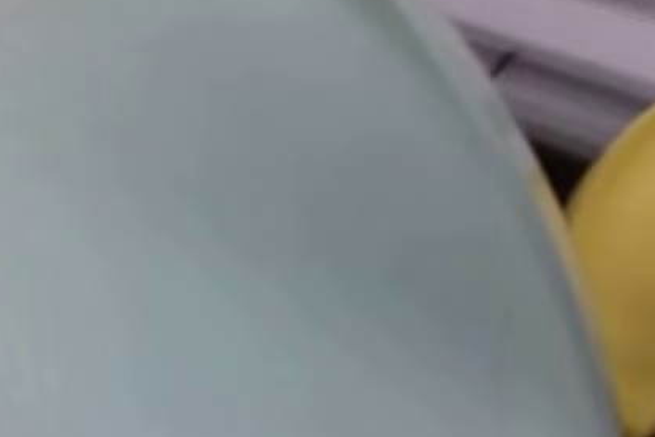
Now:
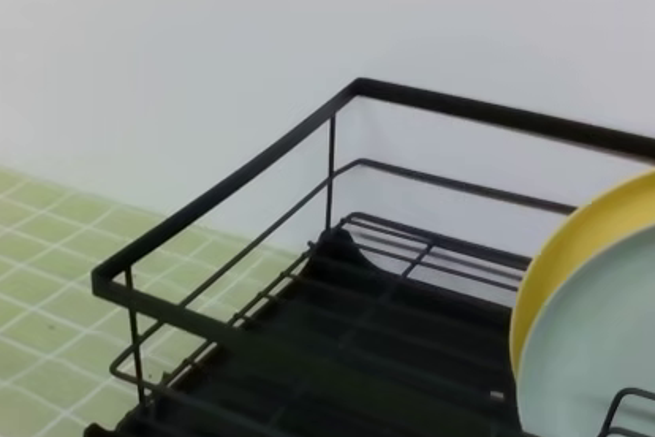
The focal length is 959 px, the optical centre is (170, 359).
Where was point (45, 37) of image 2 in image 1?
out of view
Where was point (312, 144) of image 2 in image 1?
out of view
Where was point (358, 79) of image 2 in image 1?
out of view
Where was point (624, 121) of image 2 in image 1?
out of view
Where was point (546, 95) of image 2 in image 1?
out of view
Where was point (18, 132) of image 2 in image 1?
out of view
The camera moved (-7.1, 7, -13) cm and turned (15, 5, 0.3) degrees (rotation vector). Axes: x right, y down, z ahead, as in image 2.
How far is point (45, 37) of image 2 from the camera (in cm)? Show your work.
In image 1: out of view, so can't triangulate
Depth by eye ≈ 76.9 cm
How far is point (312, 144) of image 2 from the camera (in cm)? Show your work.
In image 1: out of view, so can't triangulate
Depth by eye ≈ 69.3 cm
